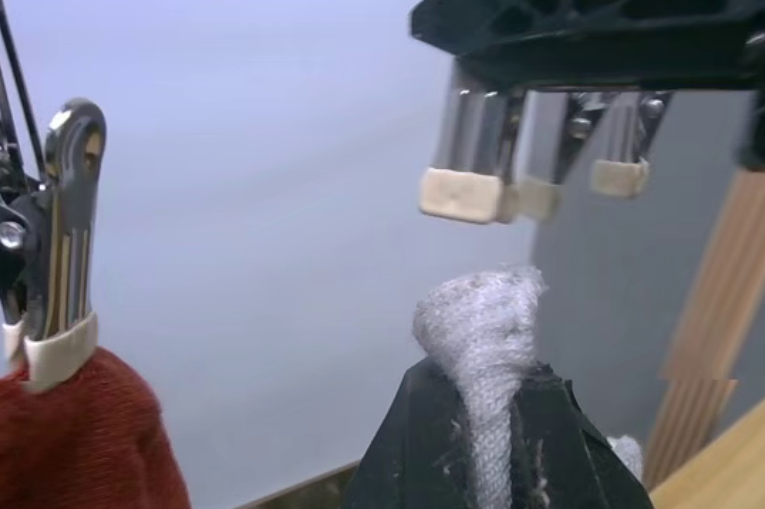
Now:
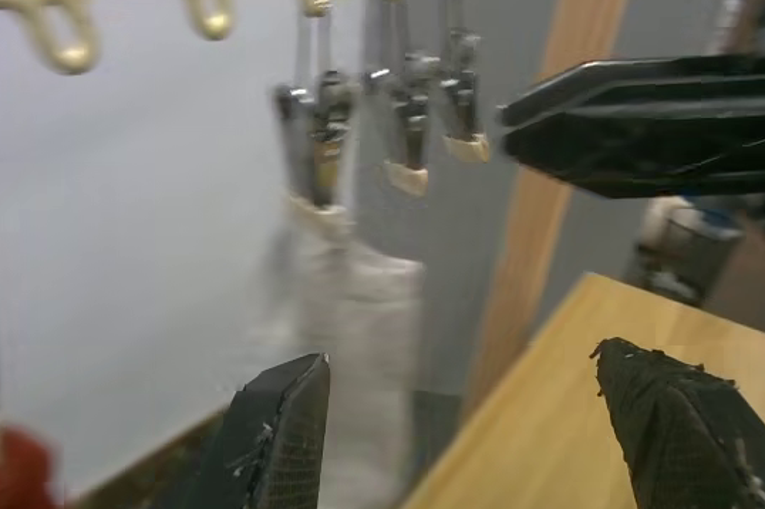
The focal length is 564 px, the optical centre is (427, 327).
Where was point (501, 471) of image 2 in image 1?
out of view
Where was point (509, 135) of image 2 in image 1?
moved
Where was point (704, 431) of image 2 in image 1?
on the gripper
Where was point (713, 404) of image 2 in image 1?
on the gripper
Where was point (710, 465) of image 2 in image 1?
on the gripper
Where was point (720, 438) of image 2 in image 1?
on the gripper
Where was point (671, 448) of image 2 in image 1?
on the gripper
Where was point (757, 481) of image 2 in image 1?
on the gripper
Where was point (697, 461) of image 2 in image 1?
on the gripper
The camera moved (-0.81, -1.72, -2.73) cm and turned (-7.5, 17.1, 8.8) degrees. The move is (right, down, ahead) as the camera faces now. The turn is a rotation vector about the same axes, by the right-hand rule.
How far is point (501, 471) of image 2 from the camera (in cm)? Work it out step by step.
Same point in image 1: out of view, so can't triangulate
Depth ≈ 36.5 cm
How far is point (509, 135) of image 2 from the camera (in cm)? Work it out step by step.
Same point in image 1: it moved, so can't triangulate
Depth ≈ 12.8 cm
